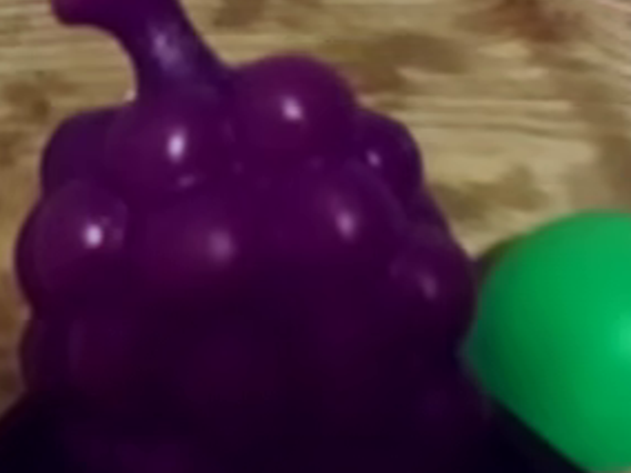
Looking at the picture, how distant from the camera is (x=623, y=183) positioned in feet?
0.795

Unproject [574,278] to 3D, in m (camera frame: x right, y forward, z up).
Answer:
(0.059, 0.190, -0.009)

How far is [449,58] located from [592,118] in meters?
0.046

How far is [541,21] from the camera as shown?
0.243m

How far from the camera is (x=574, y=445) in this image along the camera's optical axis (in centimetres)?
19.0

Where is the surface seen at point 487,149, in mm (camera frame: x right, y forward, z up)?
(50, 244, 25)

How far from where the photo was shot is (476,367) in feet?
0.672

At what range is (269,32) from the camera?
24.3 centimetres

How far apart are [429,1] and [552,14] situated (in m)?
0.037

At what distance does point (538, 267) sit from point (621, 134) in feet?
0.232

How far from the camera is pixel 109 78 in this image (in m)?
0.241

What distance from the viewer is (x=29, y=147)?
9.40 inches

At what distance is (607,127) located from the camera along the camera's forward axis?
0.243 metres

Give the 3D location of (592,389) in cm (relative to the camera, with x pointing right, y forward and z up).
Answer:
(6.3, 18.5, -3.4)

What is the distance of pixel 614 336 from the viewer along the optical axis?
0.602ft
